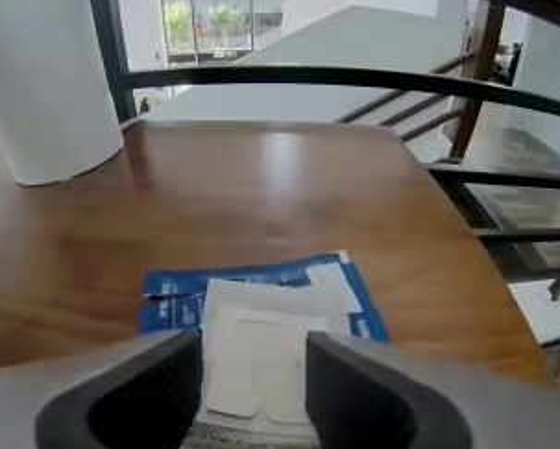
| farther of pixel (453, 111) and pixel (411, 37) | Pixel (453, 111). |
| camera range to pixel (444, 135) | 2.02 meters. |
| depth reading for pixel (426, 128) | 1.98 meters. |
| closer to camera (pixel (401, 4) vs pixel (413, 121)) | Pixel (413, 121). |
